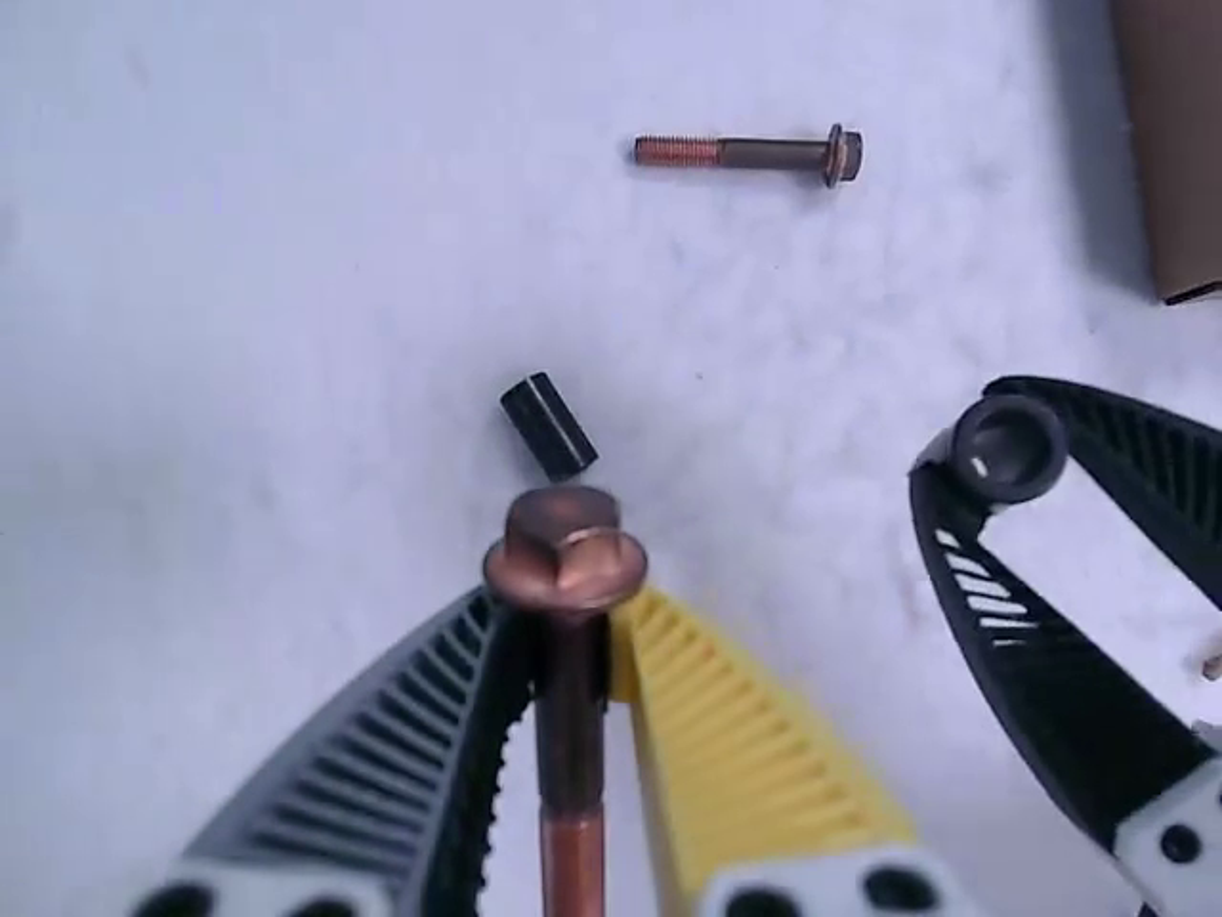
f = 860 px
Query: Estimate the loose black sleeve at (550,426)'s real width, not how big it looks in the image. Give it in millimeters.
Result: 17 millimeters
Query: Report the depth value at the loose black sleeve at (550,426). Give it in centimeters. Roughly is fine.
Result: 27 centimeters
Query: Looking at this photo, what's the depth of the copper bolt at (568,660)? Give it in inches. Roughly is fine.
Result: 4 inches
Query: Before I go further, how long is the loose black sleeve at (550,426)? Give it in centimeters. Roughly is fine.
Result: 4 centimeters
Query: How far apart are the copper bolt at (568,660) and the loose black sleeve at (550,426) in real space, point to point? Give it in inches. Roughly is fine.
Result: 7 inches
